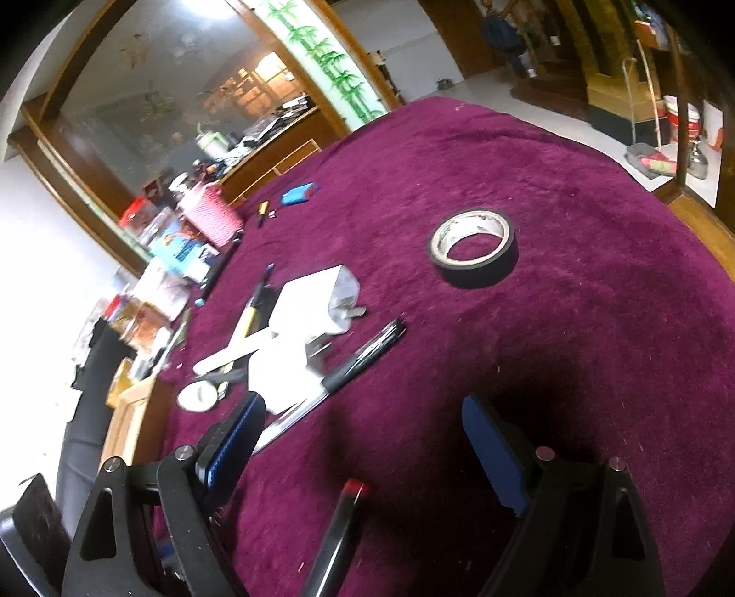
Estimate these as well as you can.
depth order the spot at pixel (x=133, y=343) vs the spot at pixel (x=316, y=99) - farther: spot at pixel (x=316, y=99)
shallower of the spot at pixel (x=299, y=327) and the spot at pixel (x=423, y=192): spot at pixel (x=299, y=327)
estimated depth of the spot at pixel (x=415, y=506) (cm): 10.7
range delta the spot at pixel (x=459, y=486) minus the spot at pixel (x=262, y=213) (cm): -39.9
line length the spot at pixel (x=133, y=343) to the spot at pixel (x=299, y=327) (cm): 43.2
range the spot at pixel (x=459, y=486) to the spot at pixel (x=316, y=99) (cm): 126.9
